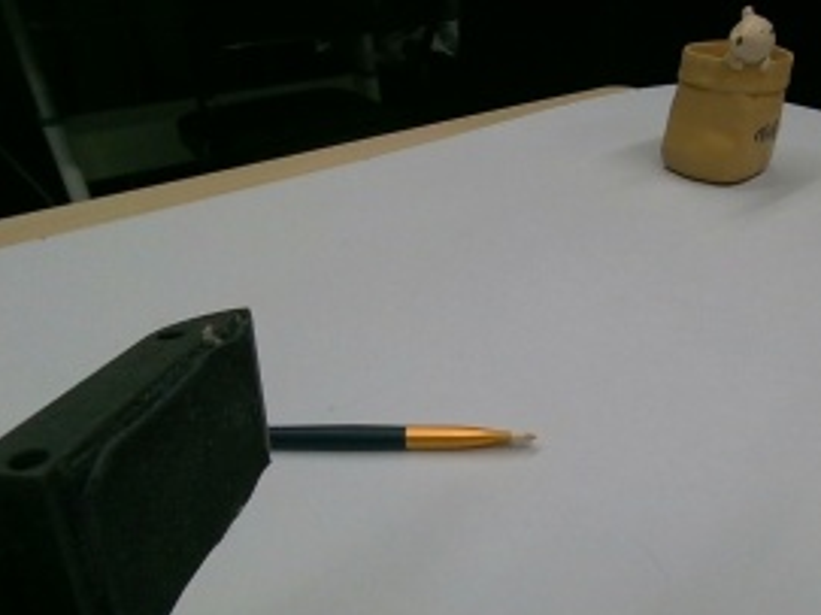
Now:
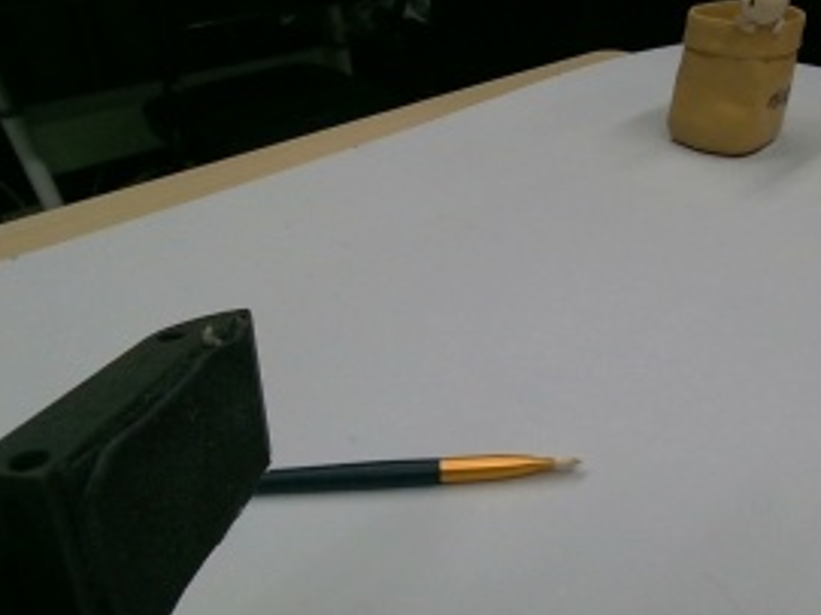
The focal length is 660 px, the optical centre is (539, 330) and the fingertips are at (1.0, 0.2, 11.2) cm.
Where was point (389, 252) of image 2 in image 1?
[384, 251]
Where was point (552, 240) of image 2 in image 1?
[539, 249]
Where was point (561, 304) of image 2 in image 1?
[540, 304]
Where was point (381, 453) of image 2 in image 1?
[352, 418]
